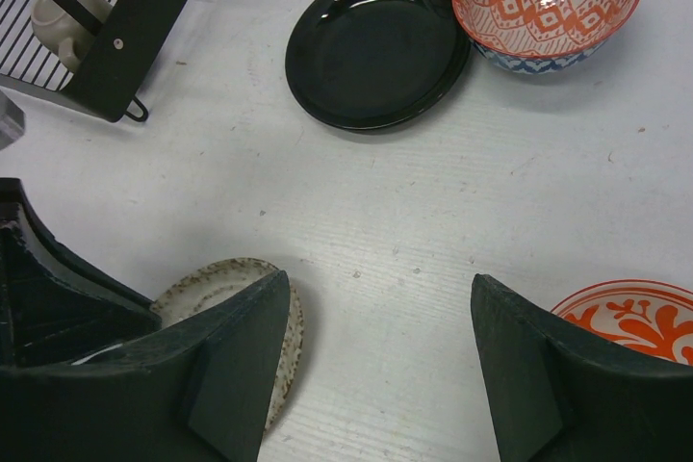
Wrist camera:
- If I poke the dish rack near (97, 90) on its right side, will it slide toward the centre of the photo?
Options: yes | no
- no
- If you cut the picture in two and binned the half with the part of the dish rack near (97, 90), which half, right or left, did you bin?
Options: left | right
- left
